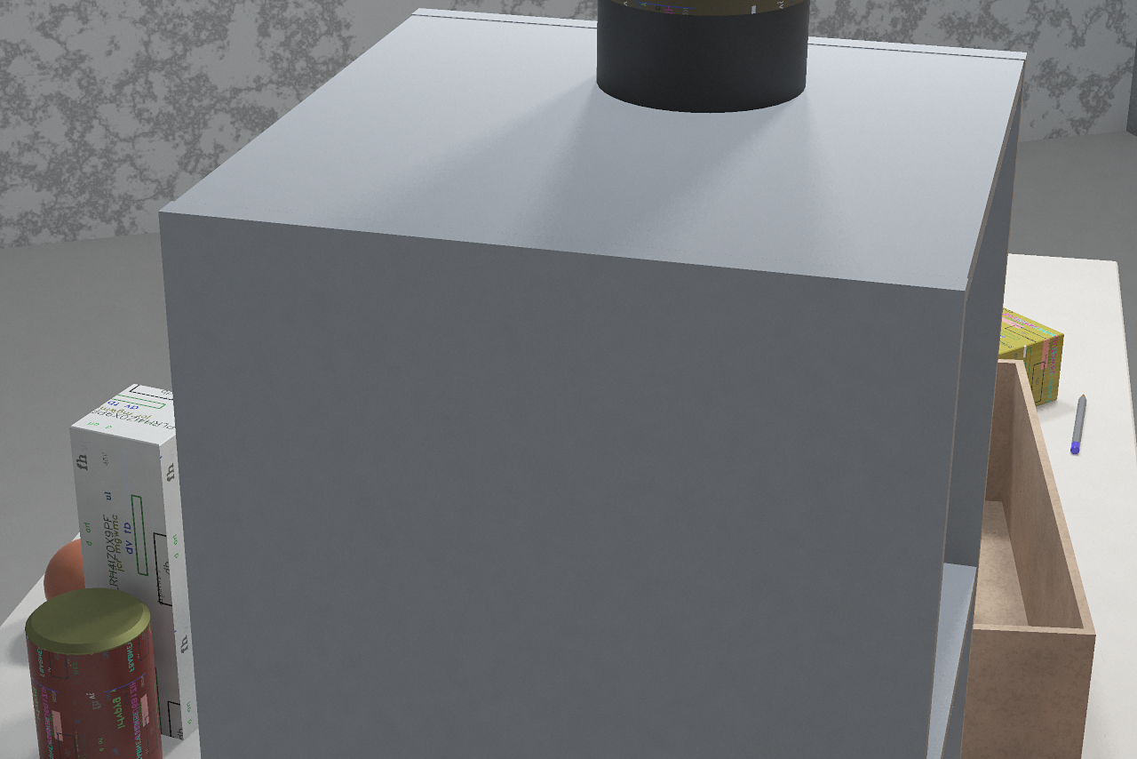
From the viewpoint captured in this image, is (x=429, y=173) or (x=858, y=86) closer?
(x=429, y=173)

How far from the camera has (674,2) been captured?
0.856m

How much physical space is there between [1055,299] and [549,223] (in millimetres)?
1386

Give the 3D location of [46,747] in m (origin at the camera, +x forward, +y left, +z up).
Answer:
(1.311, 0.316, -0.223)

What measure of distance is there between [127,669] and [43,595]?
0.913 feet

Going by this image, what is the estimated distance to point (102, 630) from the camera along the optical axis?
1287 mm

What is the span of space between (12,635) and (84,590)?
0.190m

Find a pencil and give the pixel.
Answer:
(1078, 425)

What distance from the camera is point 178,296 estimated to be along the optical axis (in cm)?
77.5

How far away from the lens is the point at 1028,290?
2081 mm

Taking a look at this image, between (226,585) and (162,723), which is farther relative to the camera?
(162,723)

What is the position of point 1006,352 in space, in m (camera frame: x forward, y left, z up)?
(1.792, -0.363, 0.022)

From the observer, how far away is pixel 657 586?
772mm

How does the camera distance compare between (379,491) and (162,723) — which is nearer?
(379,491)

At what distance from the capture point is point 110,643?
1277 millimetres

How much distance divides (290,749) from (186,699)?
54.6cm

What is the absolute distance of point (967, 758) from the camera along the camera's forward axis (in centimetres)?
131.0

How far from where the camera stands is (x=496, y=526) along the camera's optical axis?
0.779 m
